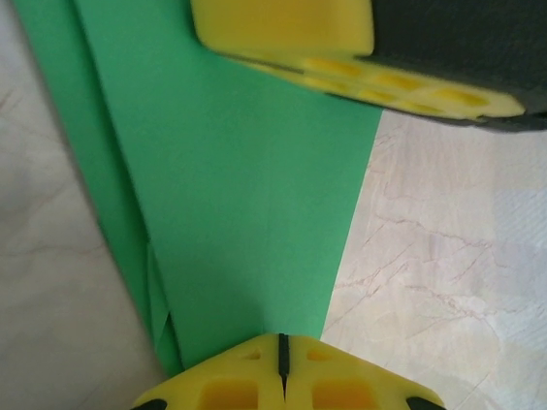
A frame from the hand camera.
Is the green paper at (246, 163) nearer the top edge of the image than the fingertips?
Yes
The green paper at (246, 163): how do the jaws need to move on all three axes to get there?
Left: 0.009 metres / up: 0.044 metres / forward: 0.015 metres
